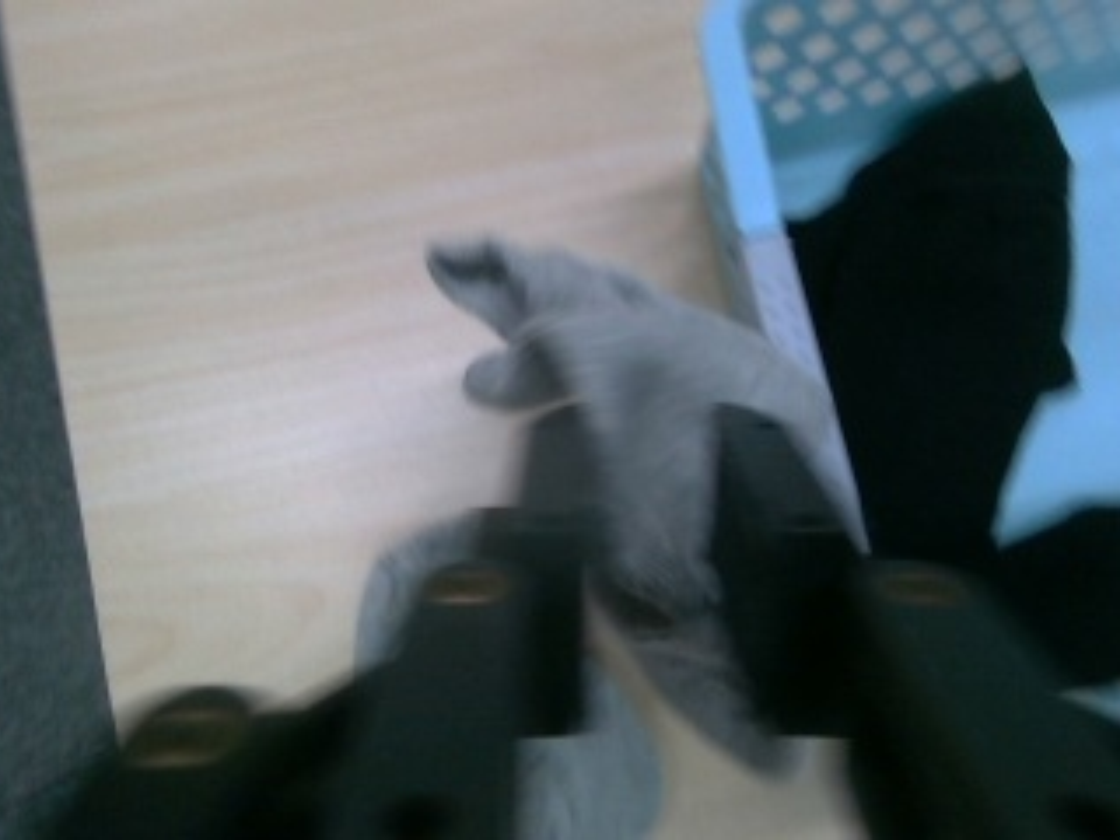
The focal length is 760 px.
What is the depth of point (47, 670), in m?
0.86
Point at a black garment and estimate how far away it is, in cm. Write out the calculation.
Location: (936, 257)
Edges: (910, 126), (1003, 478)
Apparent size = sqrt((1003 - 910)^2 + (478 - 126)^2) = 364 px
Actual size: about 12.1 cm
Distance from the camera = focal length * actual size / apparent size = 760 * 12.1 / 364 = 25.3 cm
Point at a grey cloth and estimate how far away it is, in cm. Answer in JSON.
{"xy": [589, 771], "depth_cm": 23.4}
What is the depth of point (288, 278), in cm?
25.5
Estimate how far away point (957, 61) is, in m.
0.24
